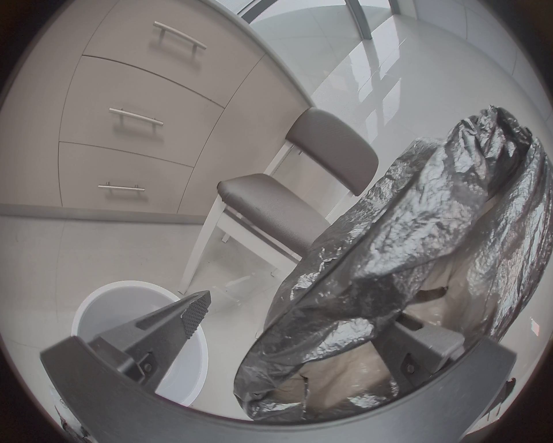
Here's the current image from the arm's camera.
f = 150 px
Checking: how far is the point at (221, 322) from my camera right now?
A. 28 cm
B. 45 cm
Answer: B
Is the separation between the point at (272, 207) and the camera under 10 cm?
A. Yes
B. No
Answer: B
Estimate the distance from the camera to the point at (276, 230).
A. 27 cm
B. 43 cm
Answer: A
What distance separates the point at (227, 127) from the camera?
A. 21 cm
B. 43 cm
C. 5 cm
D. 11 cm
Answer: B
